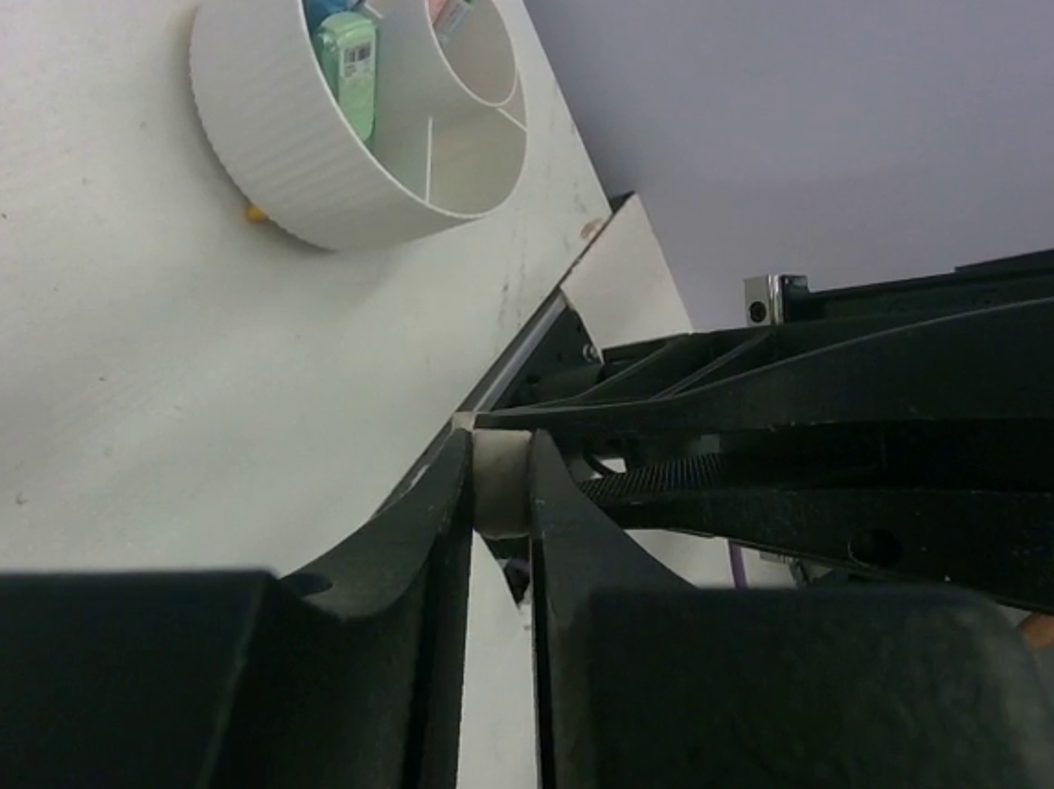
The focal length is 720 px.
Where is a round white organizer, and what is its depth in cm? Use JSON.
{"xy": [317, 171], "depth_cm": 29.1}
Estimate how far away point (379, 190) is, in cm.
29.2
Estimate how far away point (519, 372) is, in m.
0.489
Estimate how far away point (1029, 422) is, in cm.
13.3
